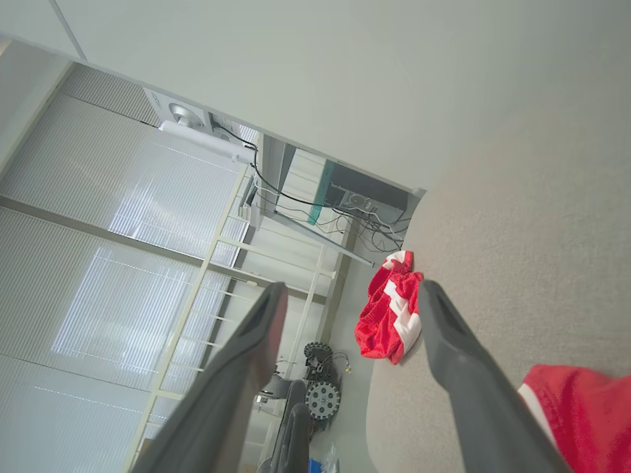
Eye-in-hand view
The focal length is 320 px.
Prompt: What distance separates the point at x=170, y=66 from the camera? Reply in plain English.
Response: The camera's distance to the point at x=170, y=66 comes out to 32.7 inches.

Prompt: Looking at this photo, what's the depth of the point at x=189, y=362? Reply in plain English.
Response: As far as I can tell, the point at x=189, y=362 is 88.6 inches from the camera.

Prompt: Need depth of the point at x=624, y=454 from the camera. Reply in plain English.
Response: The z-distance from the camera to the point at x=624, y=454 is 5.1 inches.

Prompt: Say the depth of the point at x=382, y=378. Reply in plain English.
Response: The estimated depth of the point at x=382, y=378 from the camera is 18.9 inches.

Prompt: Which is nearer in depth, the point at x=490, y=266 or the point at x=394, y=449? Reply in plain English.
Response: Between the point at x=490, y=266 and the point at x=394, y=449, the one that comes first in depth is the point at x=490, y=266.

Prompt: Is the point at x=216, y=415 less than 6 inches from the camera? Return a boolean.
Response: True

